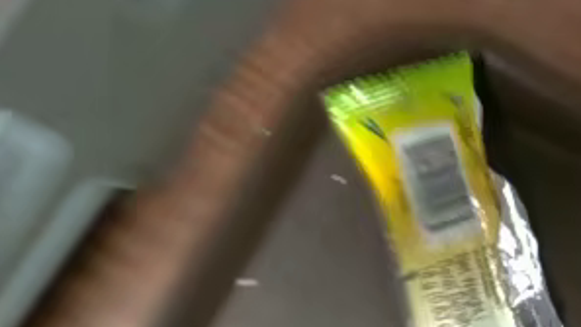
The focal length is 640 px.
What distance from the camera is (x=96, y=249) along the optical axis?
0.209 metres

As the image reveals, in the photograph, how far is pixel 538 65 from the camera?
8.03 inches

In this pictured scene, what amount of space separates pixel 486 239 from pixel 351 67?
7.1cm

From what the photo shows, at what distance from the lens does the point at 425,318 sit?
0.181 m

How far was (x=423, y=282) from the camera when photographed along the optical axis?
184 mm

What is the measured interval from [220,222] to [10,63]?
0.089 metres

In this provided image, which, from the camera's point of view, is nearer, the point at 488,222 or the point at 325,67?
the point at 488,222

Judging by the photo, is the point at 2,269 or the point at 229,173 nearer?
the point at 2,269

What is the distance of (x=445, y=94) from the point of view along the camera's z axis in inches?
7.76

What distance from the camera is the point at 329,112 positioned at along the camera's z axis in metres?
0.206

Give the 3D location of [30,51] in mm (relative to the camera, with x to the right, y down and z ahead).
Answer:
(-50, -22, 135)

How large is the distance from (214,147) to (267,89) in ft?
0.084

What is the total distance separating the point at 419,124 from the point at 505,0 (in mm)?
56

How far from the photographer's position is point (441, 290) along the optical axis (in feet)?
0.598

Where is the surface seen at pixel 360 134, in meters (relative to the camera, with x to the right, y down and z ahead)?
(0.022, -0.009, 0.196)

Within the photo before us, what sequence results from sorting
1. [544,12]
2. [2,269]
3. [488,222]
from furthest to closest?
1. [544,12]
2. [488,222]
3. [2,269]

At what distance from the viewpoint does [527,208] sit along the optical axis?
0.196 meters
